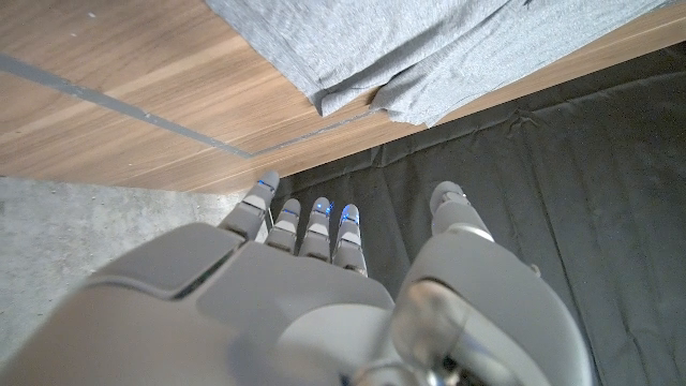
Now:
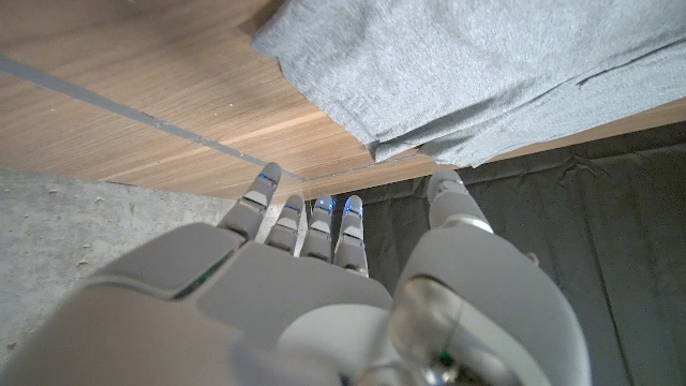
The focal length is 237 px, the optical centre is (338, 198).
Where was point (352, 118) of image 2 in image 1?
[282, 50]
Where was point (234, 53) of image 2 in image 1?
out of view
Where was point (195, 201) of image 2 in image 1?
[110, 192]
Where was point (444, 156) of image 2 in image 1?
[397, 105]
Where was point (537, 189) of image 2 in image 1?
[488, 145]
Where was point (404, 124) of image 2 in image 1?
[349, 63]
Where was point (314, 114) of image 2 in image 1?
[230, 41]
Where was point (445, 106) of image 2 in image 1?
[392, 34]
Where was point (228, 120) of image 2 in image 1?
[101, 49]
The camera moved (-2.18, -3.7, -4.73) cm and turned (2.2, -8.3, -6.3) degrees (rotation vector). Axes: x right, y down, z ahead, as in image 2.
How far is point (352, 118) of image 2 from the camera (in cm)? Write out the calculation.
Same point in image 1: (282, 50)
Lens distortion: small, but non-square pixels can throw off triangulation
Estimated depth ≈ 28.3 cm
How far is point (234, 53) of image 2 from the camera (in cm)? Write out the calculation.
Same point in image 1: out of view, so can't triangulate
Estimated depth ≈ 17.1 cm
